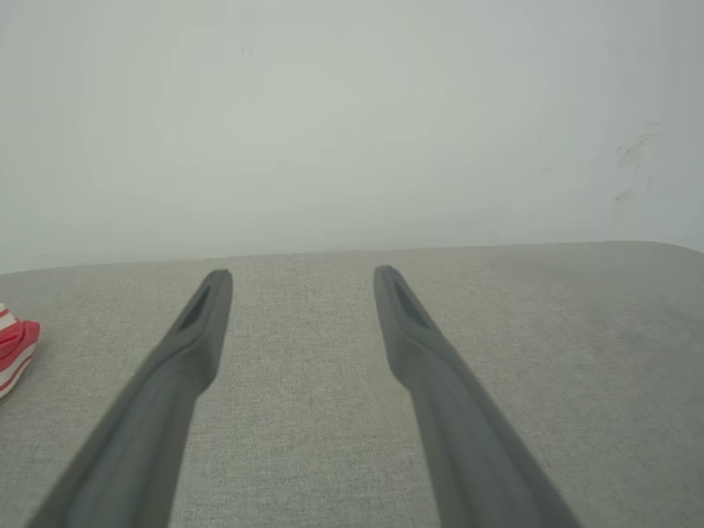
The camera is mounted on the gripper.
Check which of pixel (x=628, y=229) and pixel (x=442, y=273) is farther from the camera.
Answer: pixel (x=628, y=229)
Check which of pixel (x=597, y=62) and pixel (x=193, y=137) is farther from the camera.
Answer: pixel (x=597, y=62)
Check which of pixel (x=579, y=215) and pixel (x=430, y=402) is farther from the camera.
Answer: pixel (x=579, y=215)
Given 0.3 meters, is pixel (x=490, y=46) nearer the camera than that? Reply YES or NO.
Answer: NO
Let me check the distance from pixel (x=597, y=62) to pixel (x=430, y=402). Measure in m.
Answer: 0.774 meters
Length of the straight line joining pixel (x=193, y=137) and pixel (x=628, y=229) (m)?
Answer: 0.896 meters
